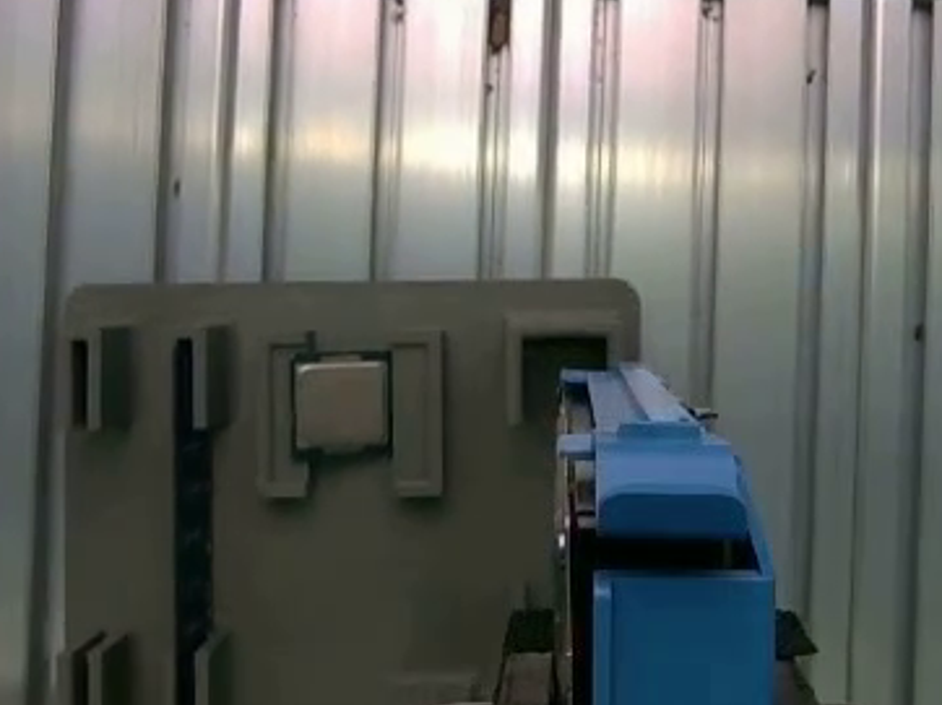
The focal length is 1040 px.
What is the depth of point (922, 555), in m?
0.384
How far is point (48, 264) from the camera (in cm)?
38.1
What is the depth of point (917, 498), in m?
0.386
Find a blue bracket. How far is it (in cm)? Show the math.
Position in the image: (680, 630)
Edge pixels: (594, 596), (770, 580)
Span in the image = √((770 - 594)² + (596 - 580)²) = 177 px
Physical span ≈ 2.0 cm
Depth = focal length × physical span / span in the image = 1040 × 2.0 / 177 = 11.8 cm
